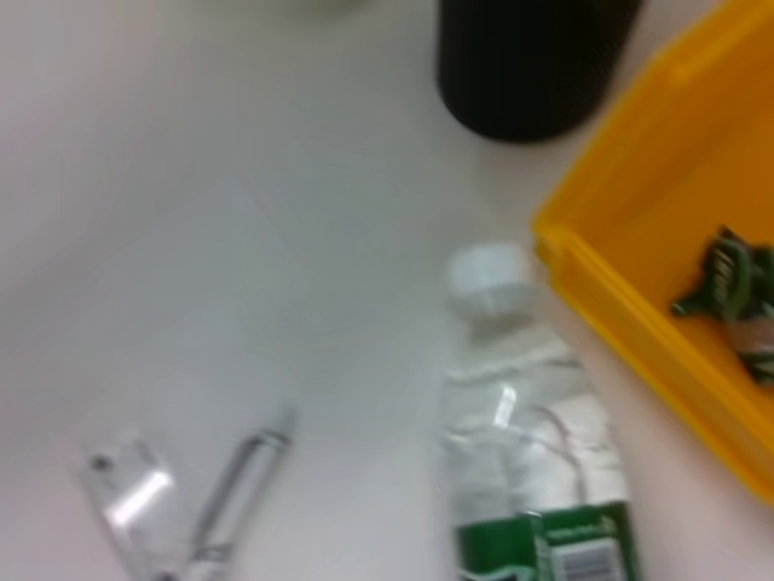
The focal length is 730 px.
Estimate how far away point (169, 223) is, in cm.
32.5
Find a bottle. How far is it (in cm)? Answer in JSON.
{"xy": [536, 481], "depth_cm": 23.9}
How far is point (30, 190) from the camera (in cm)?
33.3
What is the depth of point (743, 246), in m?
0.263
